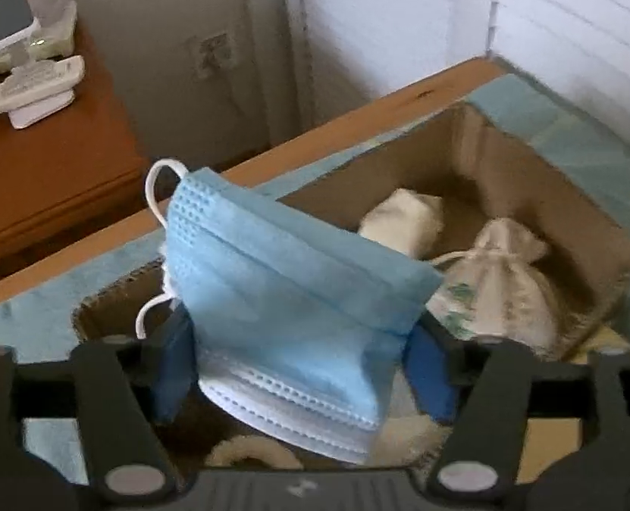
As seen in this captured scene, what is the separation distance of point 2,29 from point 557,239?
54.1 centimetres

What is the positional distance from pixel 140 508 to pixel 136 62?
88.1cm

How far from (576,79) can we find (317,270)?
0.36m

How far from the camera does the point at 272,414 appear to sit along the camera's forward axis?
138mm

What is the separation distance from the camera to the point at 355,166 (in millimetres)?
276

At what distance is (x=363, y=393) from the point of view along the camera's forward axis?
0.13m

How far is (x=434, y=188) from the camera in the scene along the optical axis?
0.32m

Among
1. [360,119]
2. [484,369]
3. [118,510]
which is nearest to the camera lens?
[118,510]

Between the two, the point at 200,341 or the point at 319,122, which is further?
the point at 319,122

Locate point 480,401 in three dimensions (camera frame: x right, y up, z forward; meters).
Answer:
(0.025, -0.023, 0.082)

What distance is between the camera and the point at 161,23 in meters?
0.81

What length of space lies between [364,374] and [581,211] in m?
0.18

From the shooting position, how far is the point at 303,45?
2.916 feet

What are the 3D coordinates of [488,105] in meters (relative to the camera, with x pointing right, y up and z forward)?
(0.130, 0.109, 0.395)

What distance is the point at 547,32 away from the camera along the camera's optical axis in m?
0.40

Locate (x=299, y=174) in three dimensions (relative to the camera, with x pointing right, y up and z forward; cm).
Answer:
(-1.0, 5.2, 36.4)

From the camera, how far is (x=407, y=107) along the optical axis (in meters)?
0.40

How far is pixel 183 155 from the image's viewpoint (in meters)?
1.01

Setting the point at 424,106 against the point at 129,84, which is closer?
the point at 424,106

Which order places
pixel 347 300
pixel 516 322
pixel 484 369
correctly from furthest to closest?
pixel 516 322, pixel 347 300, pixel 484 369

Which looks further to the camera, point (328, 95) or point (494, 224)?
point (328, 95)

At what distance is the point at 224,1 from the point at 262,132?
29.3cm

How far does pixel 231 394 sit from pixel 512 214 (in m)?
0.22
